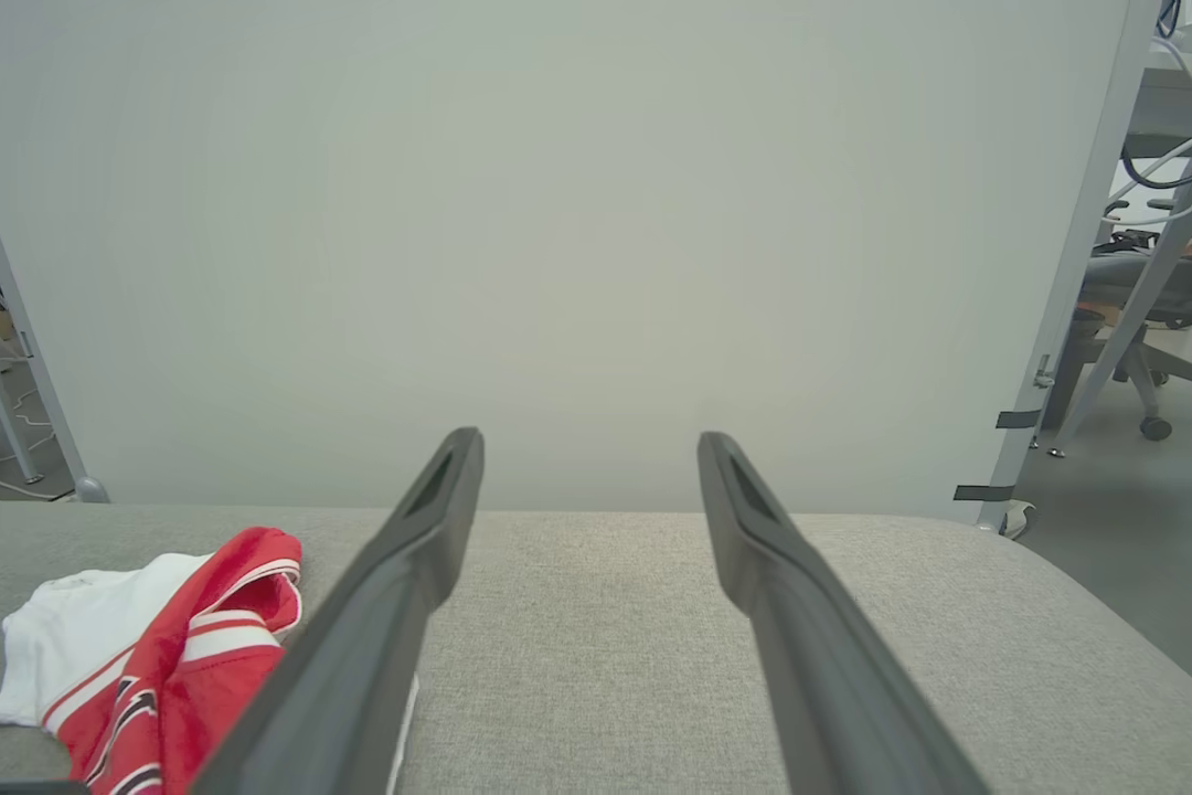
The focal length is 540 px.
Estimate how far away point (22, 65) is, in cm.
54.7
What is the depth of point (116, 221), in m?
0.60
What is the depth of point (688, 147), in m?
0.51
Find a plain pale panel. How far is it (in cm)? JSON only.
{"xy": [530, 222], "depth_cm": 54.9}
